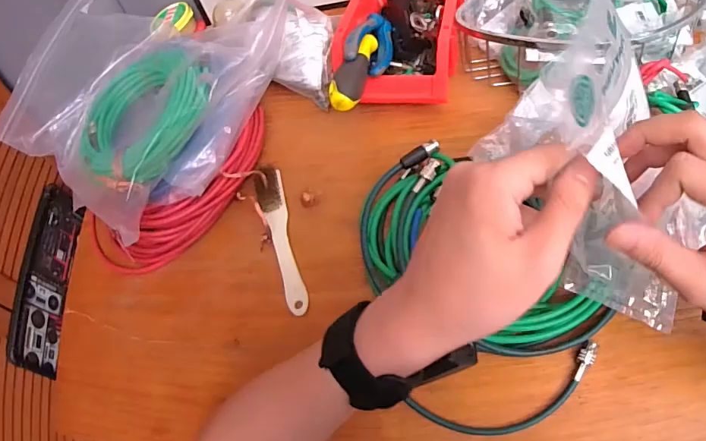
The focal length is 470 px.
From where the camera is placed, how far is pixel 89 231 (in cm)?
56.3

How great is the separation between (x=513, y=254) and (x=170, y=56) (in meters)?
0.438

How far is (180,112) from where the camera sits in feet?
1.406

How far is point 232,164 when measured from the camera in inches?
18.49

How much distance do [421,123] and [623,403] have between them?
339 millimetres

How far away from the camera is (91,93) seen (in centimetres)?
49.9

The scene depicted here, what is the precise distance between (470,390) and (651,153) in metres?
0.231

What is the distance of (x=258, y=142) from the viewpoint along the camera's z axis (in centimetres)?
51.0

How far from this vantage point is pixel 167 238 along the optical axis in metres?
0.474

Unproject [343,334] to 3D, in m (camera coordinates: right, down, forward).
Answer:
(-0.007, 0.061, 0.248)

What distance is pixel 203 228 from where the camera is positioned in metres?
0.484

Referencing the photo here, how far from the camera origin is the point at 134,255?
48.6 cm

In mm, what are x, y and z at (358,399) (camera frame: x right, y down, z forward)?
(-2, 98, 246)

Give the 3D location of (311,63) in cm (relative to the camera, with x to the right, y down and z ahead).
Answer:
(-5.4, -17.6, 51.5)

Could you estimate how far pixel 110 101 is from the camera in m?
0.480
